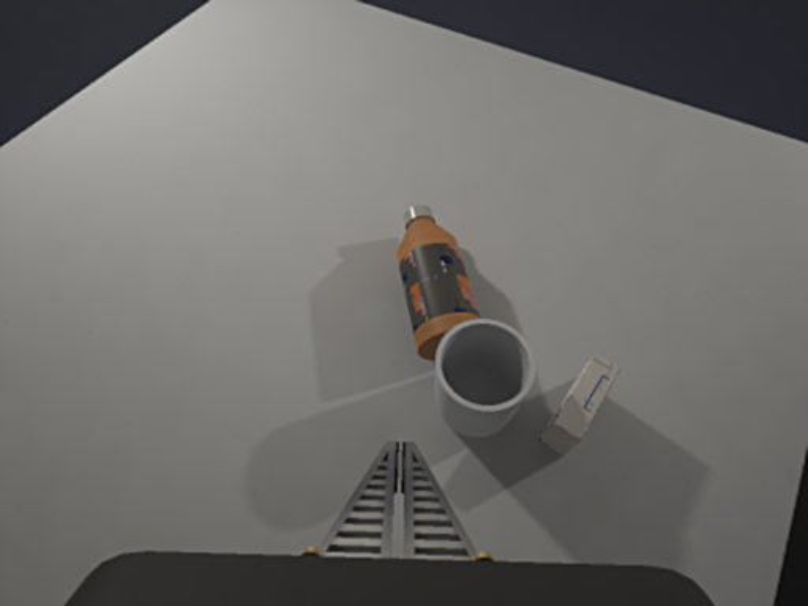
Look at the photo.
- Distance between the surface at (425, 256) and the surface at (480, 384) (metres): 0.121 m
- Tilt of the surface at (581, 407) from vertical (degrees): 90 degrees
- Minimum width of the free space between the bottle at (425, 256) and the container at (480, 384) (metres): 0.005 m
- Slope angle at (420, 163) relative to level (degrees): 0 degrees
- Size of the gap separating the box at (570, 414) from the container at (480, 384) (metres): 0.026 m
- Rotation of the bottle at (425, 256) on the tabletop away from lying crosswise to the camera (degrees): 79 degrees
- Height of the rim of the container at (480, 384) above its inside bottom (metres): 0.077 m
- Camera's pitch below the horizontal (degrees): 60 degrees
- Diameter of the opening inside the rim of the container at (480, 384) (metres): 0.063 m
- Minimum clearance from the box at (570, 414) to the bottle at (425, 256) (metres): 0.079 m
